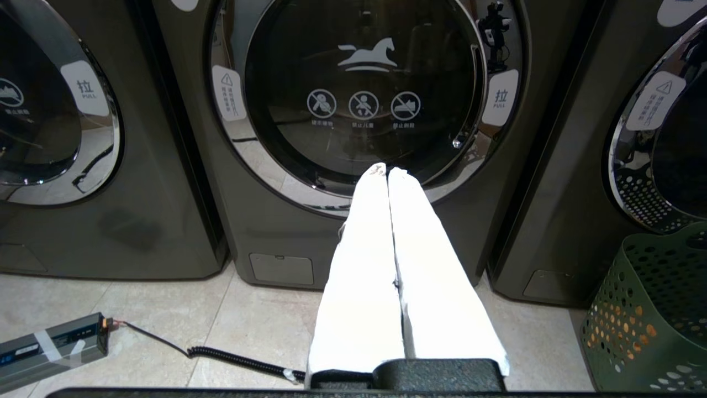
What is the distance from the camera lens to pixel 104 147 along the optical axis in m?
0.720

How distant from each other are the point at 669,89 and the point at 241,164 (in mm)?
750

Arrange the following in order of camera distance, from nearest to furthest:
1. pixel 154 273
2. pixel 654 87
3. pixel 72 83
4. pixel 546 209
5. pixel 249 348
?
pixel 654 87, pixel 72 83, pixel 546 209, pixel 249 348, pixel 154 273

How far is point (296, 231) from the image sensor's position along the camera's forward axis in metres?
0.850

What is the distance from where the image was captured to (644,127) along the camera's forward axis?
619 millimetres

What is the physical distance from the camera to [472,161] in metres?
0.709

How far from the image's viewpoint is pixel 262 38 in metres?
0.579

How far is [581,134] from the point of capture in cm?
65.8

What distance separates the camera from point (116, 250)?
0.929 meters

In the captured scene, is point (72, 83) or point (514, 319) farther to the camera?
point (514, 319)

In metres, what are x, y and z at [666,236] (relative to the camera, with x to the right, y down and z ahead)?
(0.644, 0.070, 0.749)

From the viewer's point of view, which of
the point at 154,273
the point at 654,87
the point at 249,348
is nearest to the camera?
the point at 654,87

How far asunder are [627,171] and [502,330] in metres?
0.479

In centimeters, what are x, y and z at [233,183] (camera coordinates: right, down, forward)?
(-25.5, -4.0, 77.2)

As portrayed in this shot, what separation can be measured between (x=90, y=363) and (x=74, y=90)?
0.631 meters

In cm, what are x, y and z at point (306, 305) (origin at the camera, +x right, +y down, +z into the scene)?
(-12.8, 27.5, 97.8)

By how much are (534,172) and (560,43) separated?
0.266 meters

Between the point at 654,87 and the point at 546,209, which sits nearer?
the point at 654,87

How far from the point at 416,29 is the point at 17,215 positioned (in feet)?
3.263

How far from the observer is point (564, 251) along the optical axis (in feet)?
2.743

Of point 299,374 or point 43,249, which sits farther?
point 43,249

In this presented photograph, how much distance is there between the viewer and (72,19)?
0.575 m

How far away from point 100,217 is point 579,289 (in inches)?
46.56
